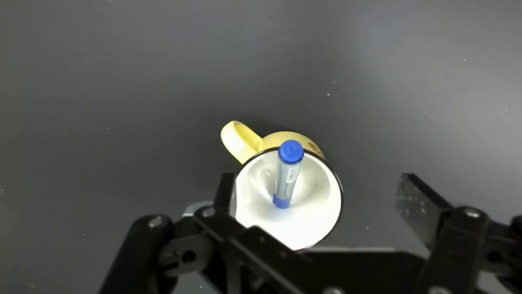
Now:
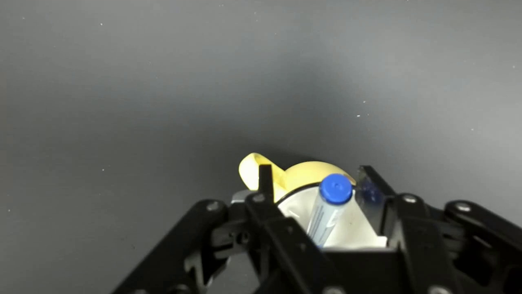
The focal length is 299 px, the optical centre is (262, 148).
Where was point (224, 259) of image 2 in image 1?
on the gripper
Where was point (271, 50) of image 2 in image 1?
[256, 31]
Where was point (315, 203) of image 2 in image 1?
[277, 162]
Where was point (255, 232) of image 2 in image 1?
on the gripper
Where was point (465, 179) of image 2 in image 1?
[415, 154]
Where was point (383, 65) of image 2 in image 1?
[352, 51]
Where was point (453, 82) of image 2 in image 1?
[411, 70]
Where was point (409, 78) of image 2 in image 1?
[373, 64]
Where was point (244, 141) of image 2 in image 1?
[230, 110]
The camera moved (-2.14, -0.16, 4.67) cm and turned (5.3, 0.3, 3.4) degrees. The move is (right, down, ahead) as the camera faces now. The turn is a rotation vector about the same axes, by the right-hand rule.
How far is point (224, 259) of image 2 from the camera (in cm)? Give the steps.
Same point in image 1: it moves with the camera, so can't triangulate
Estimated depth ~ 11.9 cm
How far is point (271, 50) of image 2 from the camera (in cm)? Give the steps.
Same point in image 1: (256, 31)
Lens distortion: small
Without the rotation = (256, 31) rotated by (-5.3, -0.3, -3.4) degrees = (249, 62)
Disparity in x = 249 - 271 = -22 px
Pixels from centre = 249 - 262 = -13 px
Depth = (focal length * move right - pixels from centre * move ahead) / disparity = (299 * (-2.14) - (-13) * 4.67) / (-22) = (-639.86 - (-60.71)) / (-22) = -579.15 / (-22) = 26.3 cm
